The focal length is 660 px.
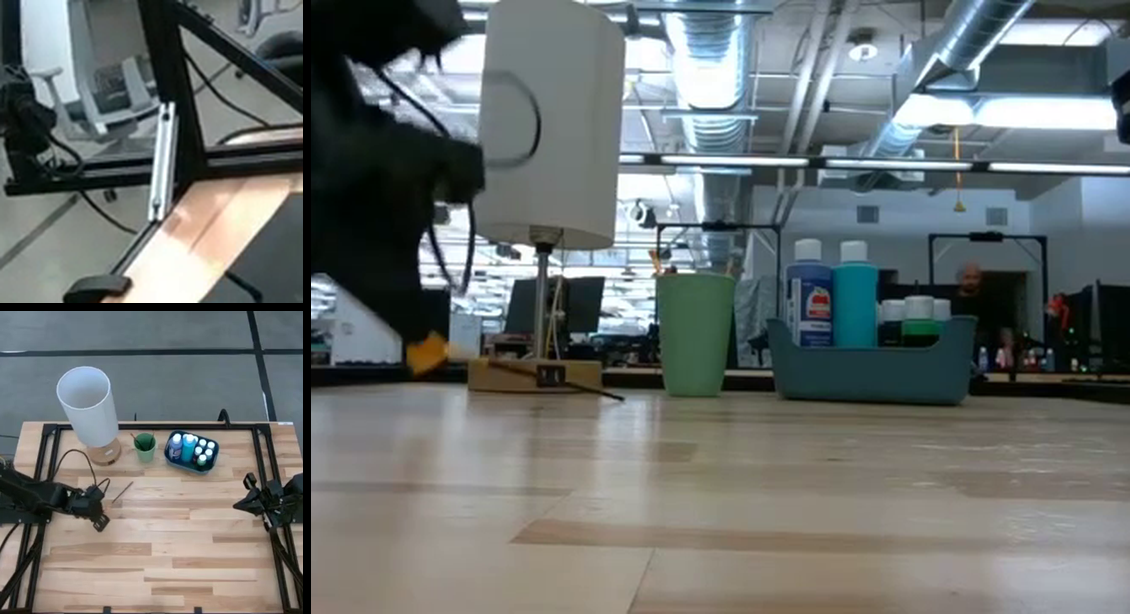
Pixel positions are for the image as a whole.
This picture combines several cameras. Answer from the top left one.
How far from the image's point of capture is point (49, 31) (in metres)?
3.79

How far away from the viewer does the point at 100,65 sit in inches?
136.57

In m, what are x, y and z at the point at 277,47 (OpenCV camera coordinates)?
(0.235, -0.192, 1.199)

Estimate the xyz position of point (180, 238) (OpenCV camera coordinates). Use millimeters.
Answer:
(33, 92, 714)

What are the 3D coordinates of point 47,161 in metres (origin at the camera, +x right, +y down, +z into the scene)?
(-0.143, 0.013, 0.984)

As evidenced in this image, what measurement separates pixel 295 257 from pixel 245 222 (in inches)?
25.20

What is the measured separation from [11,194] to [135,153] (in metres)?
0.18

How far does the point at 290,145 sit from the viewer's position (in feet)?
2.80

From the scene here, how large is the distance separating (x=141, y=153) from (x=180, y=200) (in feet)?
0.47

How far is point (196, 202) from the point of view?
2.603ft

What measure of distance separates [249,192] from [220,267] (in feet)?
0.57

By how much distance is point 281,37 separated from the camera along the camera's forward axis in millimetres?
1191

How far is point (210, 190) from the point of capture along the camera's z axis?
32.50 inches

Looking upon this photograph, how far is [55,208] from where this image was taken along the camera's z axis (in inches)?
132.76

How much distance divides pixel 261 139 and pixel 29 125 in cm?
32.4

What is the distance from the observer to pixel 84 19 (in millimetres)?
3401

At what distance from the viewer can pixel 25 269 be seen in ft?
9.09
